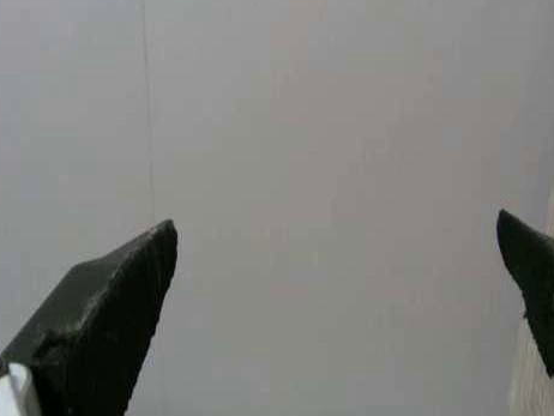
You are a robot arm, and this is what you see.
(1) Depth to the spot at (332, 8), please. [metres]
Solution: approx. 0.583 m
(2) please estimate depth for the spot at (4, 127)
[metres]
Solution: approx. 0.783 m
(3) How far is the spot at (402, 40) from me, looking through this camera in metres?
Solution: approx. 0.561 m
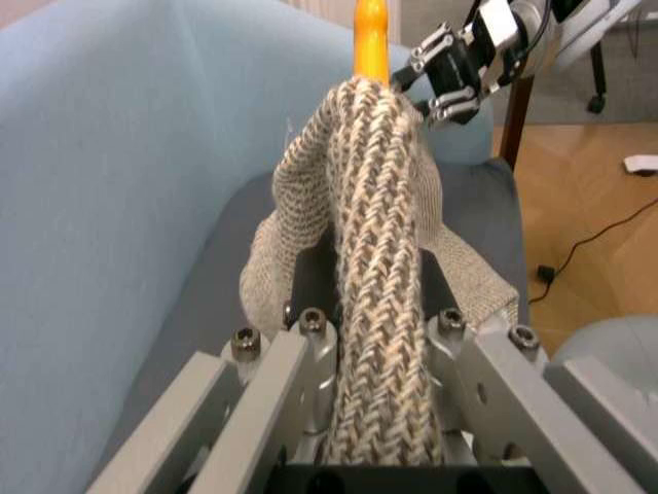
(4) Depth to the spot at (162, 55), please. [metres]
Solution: approx. 0.604 m
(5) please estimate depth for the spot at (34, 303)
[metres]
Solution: approx. 0.429 m
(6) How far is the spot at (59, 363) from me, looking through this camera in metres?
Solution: approx. 0.458 m
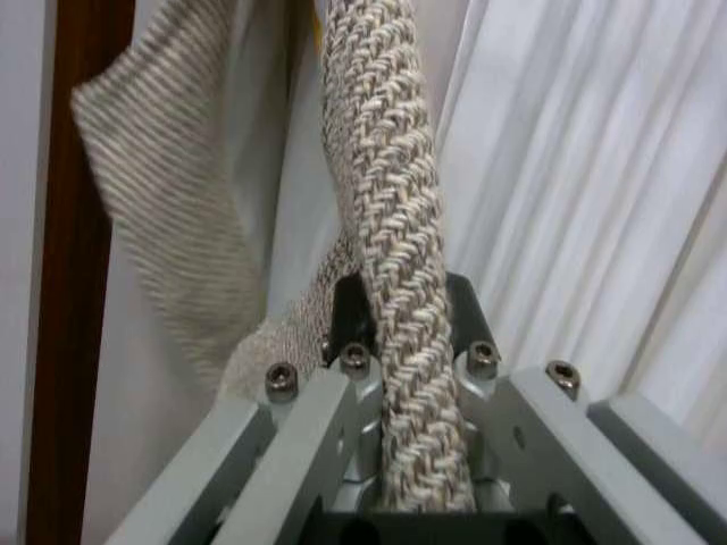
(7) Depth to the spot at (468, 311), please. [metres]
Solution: approx. 0.111 m
